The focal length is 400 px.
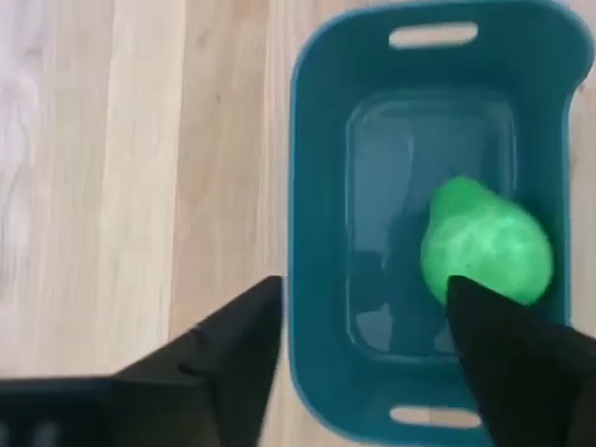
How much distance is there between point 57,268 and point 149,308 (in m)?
0.06

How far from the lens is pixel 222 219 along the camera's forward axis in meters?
0.22

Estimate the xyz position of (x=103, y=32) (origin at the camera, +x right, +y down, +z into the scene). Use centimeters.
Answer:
(-11.1, -11.0, 24.1)

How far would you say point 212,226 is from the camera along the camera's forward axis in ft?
0.71

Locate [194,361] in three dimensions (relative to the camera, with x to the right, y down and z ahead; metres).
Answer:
(-0.016, 0.022, 0.064)

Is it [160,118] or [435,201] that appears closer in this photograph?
[435,201]

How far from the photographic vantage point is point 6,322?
0.813ft

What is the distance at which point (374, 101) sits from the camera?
192 mm

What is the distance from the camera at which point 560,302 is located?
13.2 cm

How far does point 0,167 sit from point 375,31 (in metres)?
0.23

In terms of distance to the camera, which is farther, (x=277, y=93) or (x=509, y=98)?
(x=277, y=93)

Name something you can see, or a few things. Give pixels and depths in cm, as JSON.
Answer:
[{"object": "small teal-blue rectangular plastic container", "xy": [318, 198], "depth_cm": 16.8}]

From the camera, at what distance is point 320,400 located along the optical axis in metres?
0.14

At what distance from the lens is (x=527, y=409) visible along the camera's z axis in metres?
0.07

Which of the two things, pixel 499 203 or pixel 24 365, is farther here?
pixel 24 365

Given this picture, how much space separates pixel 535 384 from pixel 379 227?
0.13 metres

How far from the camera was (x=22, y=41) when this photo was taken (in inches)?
10.04

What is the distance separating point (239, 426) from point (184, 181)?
0.17 metres
